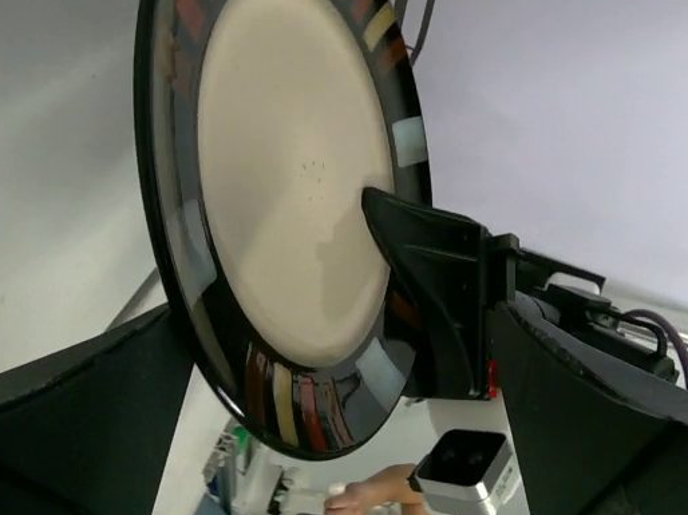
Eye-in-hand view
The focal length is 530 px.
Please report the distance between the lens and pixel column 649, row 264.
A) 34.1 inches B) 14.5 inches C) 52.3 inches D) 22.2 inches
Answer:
A
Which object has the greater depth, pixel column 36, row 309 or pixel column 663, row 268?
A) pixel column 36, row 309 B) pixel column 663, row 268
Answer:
B
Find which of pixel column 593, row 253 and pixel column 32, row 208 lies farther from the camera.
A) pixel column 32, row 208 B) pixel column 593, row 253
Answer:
B
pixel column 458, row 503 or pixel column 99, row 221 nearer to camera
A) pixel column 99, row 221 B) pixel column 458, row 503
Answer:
B
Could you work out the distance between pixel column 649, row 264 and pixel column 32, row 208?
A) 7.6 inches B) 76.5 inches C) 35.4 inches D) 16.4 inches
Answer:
C
